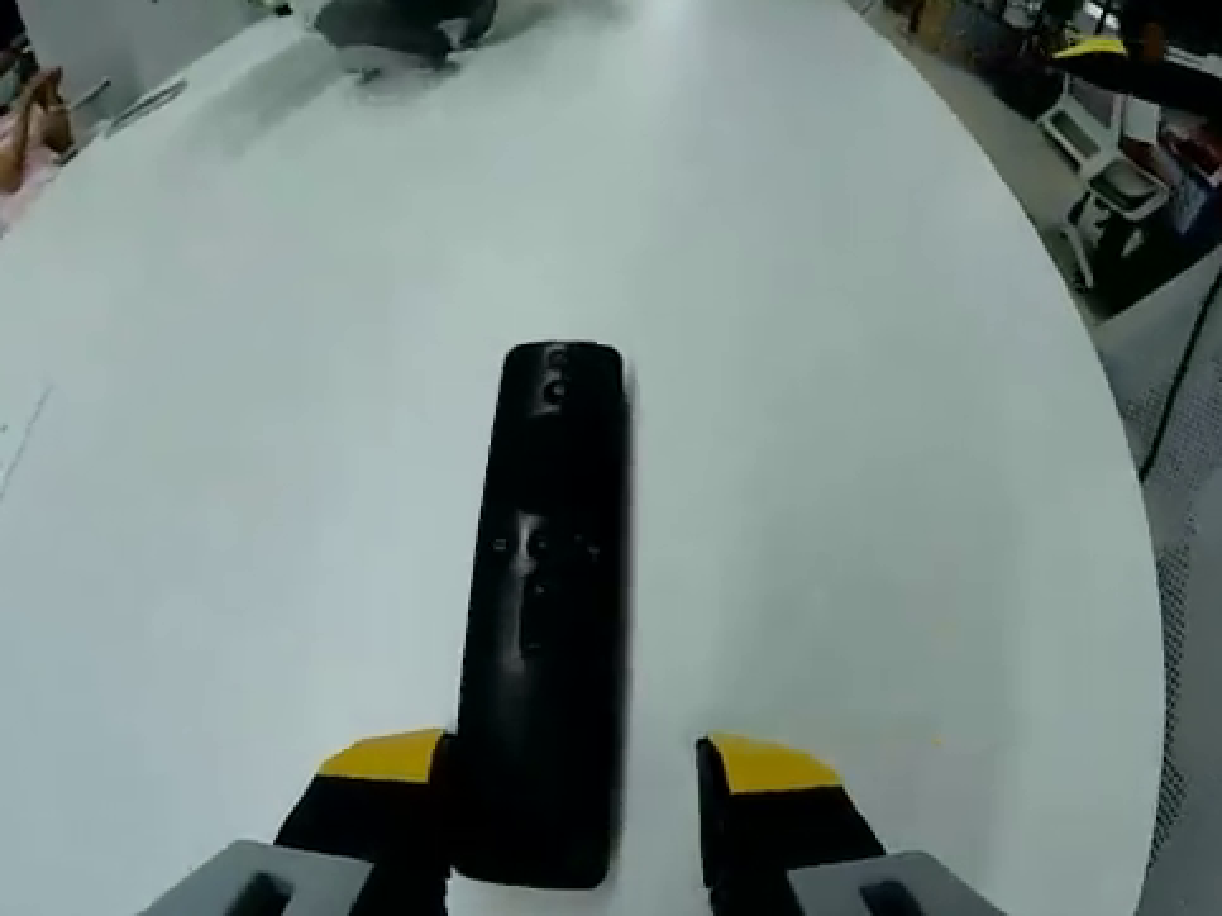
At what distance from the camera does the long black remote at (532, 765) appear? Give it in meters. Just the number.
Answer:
0.11
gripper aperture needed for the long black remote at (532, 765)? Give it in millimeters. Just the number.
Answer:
41
